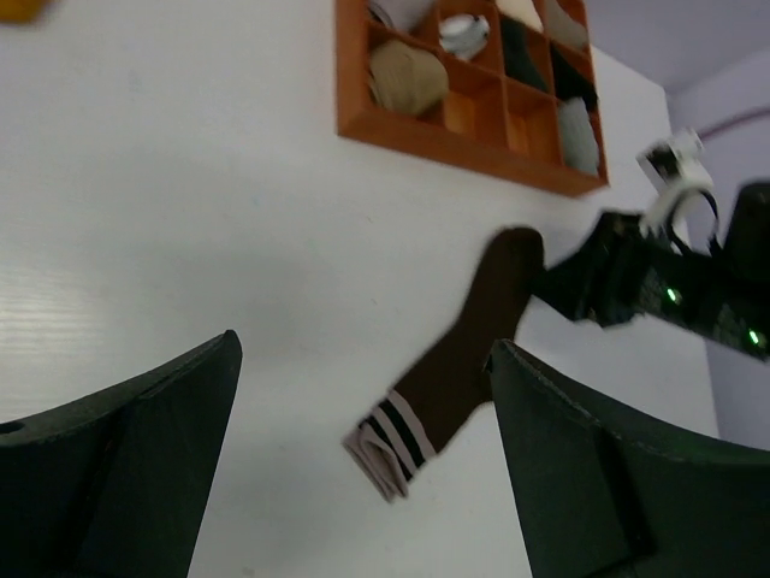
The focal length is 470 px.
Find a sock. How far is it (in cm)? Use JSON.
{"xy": [413, 424], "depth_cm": 41.2}
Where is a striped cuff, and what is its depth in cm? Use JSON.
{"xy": [389, 444], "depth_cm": 39.7}
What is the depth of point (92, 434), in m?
0.075
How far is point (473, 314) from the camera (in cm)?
46.9
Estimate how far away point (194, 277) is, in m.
0.337
